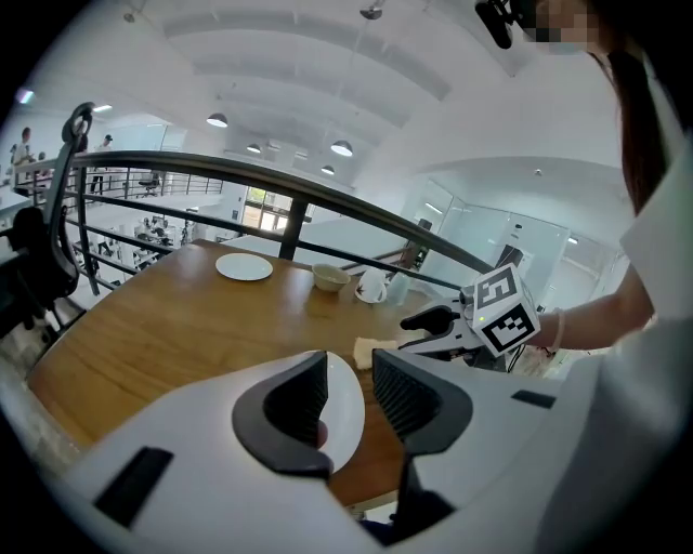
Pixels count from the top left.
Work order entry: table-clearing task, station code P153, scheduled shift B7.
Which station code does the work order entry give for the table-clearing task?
The station code given is P153.
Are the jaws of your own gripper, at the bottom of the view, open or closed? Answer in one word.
Open
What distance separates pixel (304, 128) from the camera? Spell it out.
Twelve feet.
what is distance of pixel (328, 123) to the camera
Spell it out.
Eleven feet.
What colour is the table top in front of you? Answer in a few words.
Warm wooden brown
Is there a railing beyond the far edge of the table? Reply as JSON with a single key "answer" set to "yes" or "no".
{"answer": "yes"}
